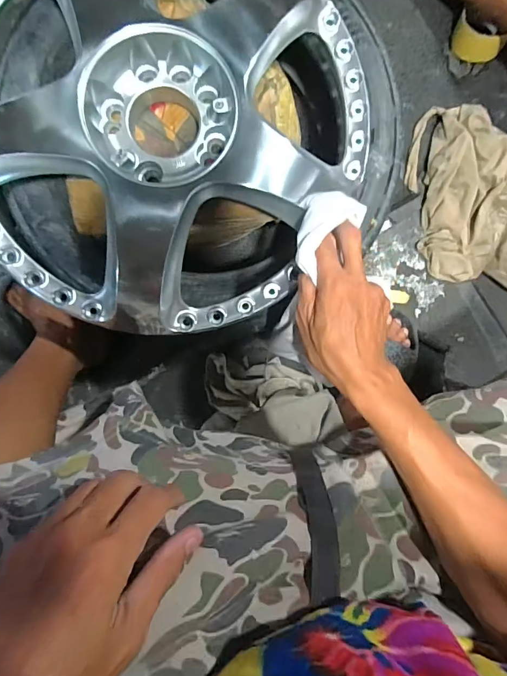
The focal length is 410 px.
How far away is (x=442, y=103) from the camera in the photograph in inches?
25.72

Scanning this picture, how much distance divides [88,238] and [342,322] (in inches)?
12.54

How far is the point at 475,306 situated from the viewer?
705mm

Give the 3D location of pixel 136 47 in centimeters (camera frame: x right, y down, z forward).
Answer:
(-11.3, -28.0, 36.8)

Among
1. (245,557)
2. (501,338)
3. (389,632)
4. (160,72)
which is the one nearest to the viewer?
(389,632)

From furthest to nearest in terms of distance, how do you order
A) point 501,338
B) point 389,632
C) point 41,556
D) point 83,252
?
1. point 501,338
2. point 83,252
3. point 389,632
4. point 41,556

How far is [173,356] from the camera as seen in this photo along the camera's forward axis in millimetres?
683

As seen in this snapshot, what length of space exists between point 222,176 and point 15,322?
1.370 feet

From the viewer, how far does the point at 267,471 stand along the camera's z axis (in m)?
0.39

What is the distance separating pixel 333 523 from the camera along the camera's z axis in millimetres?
354

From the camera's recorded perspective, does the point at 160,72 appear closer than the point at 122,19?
No

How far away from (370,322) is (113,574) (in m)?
0.28

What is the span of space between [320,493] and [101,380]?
1.373 ft

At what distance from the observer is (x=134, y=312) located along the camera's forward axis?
1.613 ft

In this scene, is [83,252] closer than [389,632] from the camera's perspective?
No

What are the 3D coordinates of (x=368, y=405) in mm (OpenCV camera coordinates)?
(99, 57, 369)

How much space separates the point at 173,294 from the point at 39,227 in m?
0.21

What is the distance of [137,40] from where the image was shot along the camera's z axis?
360 mm

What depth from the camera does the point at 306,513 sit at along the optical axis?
0.35 meters

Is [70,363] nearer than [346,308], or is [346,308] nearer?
[346,308]

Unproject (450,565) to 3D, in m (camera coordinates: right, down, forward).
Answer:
(0.157, 0.179, 0.352)

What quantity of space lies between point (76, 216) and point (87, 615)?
15.40 inches

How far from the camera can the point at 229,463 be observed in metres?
0.39
